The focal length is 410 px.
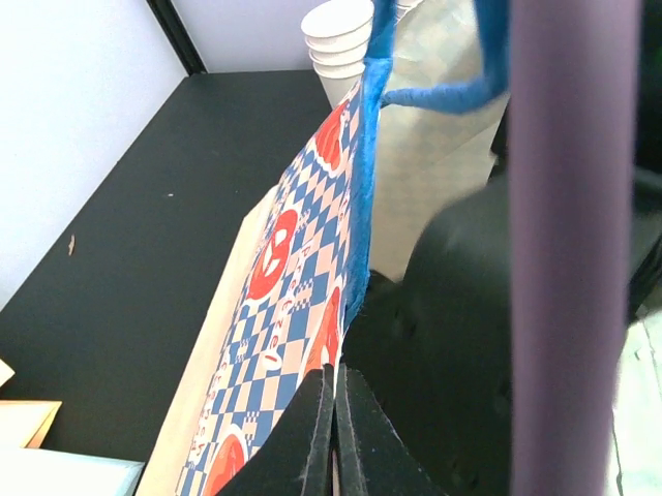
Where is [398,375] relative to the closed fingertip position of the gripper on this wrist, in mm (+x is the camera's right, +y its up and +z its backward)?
(17, 0, -13)

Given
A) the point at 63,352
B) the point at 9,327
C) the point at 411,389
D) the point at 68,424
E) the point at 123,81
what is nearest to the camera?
the point at 411,389

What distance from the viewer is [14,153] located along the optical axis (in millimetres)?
562

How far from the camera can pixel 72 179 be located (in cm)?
64.3

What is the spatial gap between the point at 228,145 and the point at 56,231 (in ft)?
0.989

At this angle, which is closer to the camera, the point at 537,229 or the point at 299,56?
the point at 537,229

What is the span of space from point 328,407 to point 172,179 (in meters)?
0.628

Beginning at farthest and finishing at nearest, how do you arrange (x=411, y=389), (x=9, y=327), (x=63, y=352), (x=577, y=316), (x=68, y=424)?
1. (x=9, y=327)
2. (x=63, y=352)
3. (x=68, y=424)
4. (x=411, y=389)
5. (x=577, y=316)

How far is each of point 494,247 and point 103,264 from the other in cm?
59.5

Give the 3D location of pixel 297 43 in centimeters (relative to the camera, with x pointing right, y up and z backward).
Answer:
(-6.5, 38.1, -74.1)

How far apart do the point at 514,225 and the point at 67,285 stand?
2.051 ft

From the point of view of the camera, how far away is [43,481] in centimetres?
36.5

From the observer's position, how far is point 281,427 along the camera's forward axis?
0.210ft

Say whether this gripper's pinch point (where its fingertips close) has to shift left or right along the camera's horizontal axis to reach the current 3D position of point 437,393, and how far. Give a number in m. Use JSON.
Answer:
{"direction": "right", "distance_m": 0.025}

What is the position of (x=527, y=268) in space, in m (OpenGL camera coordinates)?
(0.036, -0.003, -0.075)

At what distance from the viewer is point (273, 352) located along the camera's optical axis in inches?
5.92

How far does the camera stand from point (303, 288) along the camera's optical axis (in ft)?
0.486

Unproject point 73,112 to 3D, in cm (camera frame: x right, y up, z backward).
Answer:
(-40.7, 21.8, -63.1)

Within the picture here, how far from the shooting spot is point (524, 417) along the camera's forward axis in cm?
8.1

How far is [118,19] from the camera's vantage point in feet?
2.231

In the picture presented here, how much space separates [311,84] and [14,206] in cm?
48.7

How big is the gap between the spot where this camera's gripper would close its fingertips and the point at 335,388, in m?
0.015

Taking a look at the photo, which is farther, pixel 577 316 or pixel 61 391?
pixel 61 391

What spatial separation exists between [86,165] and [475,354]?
2.430 ft

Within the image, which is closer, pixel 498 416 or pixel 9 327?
pixel 498 416

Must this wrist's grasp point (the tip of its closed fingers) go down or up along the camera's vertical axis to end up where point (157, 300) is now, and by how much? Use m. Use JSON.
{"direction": "down", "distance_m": 0.029}

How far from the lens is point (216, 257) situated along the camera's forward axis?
0.519m
